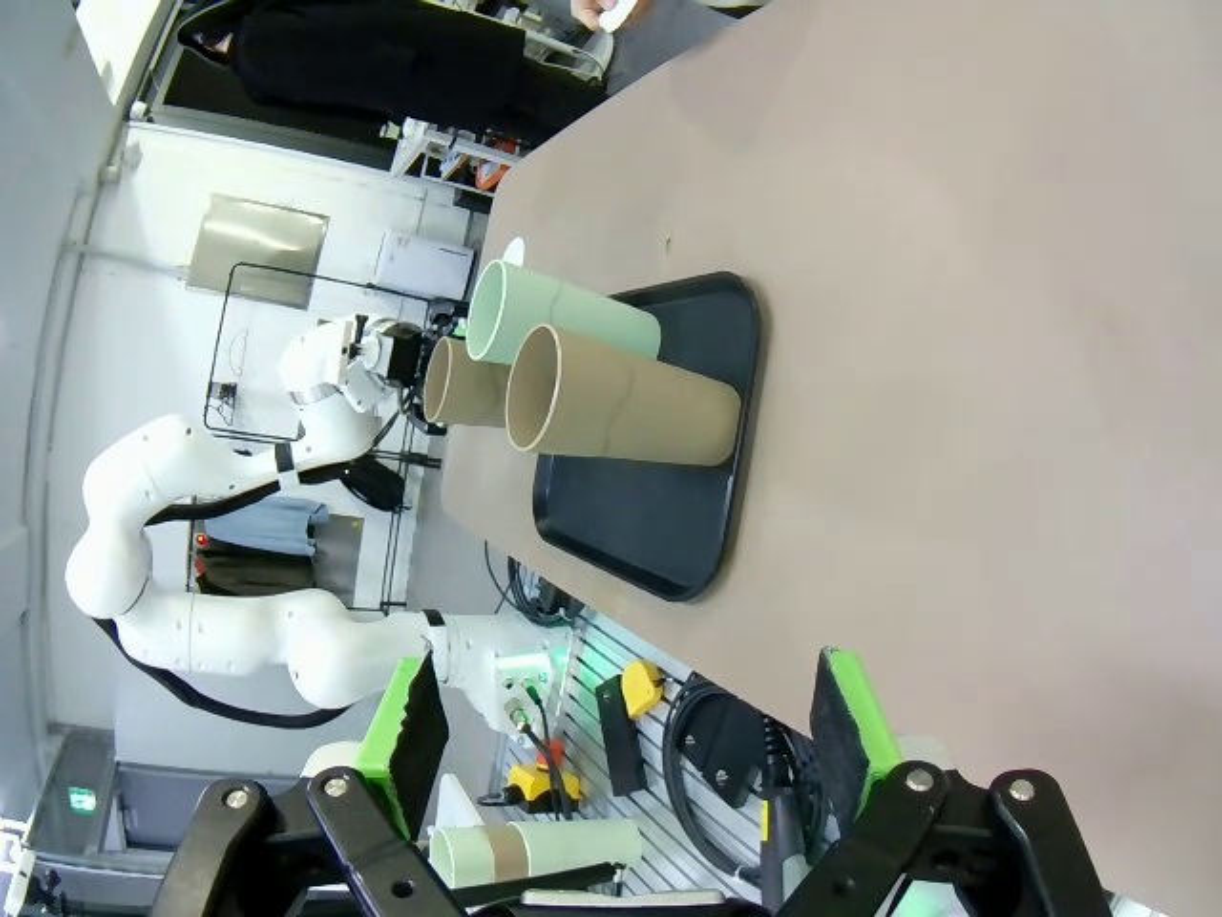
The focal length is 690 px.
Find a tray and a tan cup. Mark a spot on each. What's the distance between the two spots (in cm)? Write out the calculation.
Tray: at (642, 520), depth: about 60.6 cm
Tan cup: at (583, 396), depth: about 42.5 cm
Difference across the image: about 9.7 cm
Depth difference = 60.6 - 42.5 = 18.1 cm
Straight-line distance = sqrt(difference across the image^2 + depth difference^2) = sqrt(9.7^2 + 18.1^2) = 20.5 cm
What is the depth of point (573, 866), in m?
0.711
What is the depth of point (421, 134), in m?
2.876
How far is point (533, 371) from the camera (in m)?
0.489
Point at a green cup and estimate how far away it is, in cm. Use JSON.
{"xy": [516, 300], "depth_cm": 52.7}
